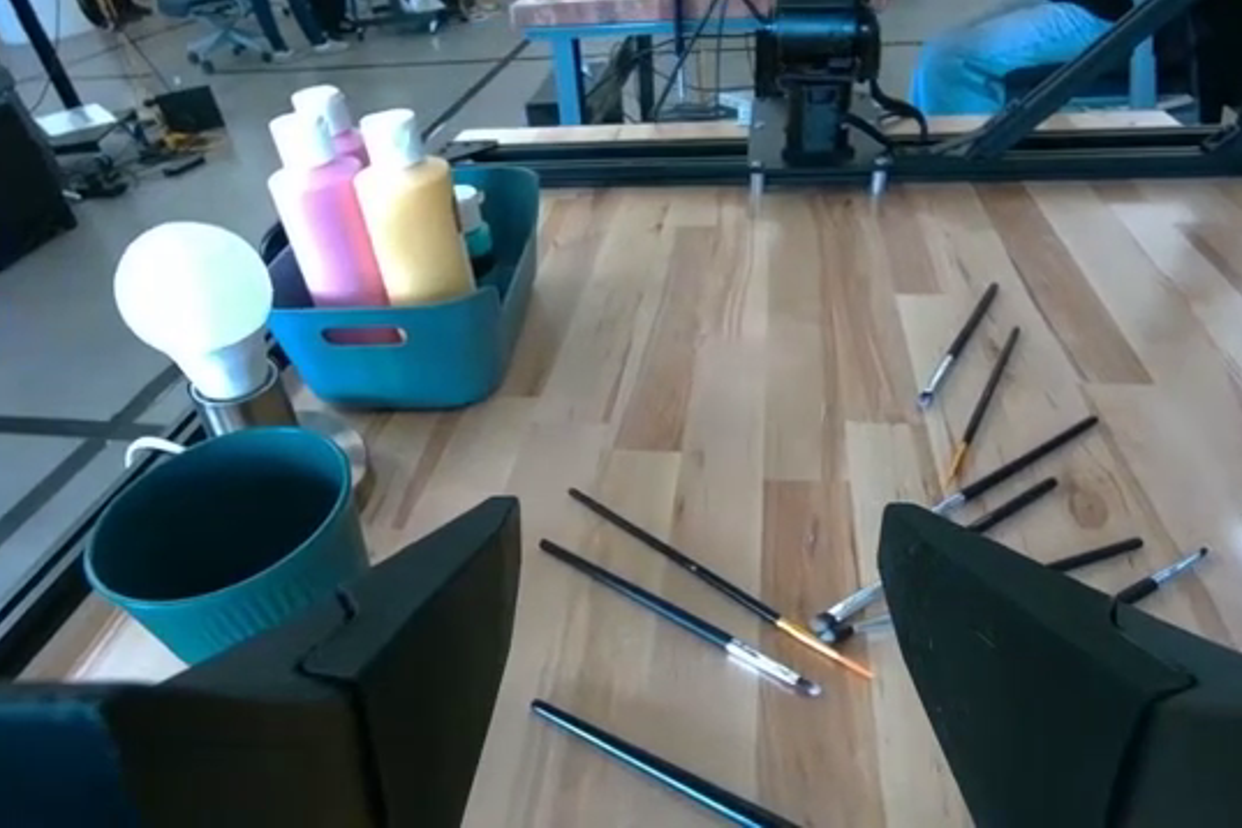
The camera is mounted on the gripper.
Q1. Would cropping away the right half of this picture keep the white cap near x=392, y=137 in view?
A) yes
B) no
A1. A

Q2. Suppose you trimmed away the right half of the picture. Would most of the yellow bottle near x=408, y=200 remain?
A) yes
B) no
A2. A

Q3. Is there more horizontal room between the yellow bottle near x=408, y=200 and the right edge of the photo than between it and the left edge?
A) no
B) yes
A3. B

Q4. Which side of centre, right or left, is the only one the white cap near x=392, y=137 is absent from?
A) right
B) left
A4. A

